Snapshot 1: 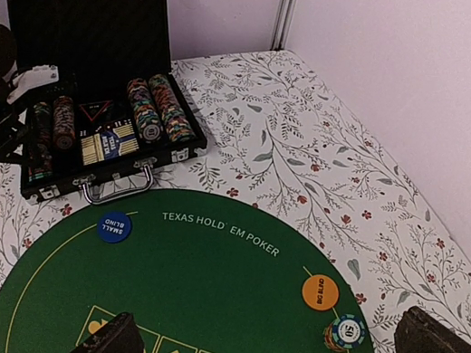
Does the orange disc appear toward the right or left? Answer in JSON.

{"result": "right"}

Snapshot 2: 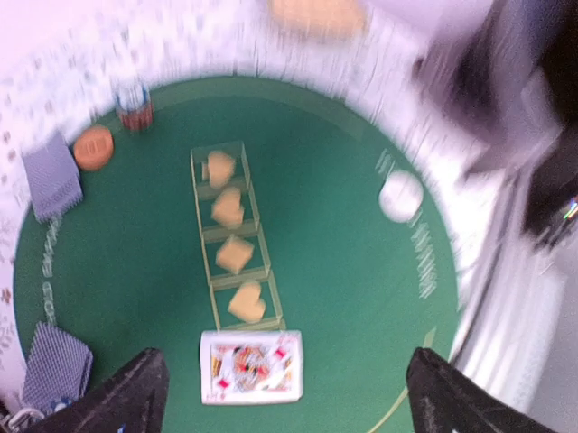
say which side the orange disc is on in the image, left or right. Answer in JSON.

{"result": "left"}

